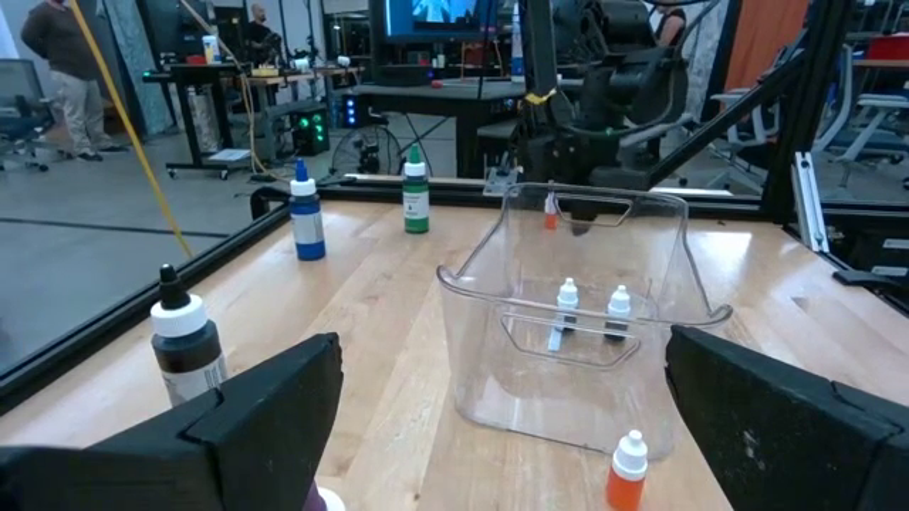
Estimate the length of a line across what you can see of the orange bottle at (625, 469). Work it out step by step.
True span ≈ 1.7 cm
Edge pixels: (611, 467), (645, 474)
Span in the image = √((645 - 611)² + (474 - 467)²) = 35 px
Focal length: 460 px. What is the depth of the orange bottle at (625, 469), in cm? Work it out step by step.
Depth = focal length · true span / span in the image = 460 · 1.7 / 35 = 22.3 cm
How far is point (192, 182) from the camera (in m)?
3.737
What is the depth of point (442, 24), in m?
1.292
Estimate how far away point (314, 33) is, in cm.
424.7
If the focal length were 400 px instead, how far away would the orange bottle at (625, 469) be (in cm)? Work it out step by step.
Depth = focal length · true span / span in the image = 400 · 1.7 / 35 = 19.4 cm
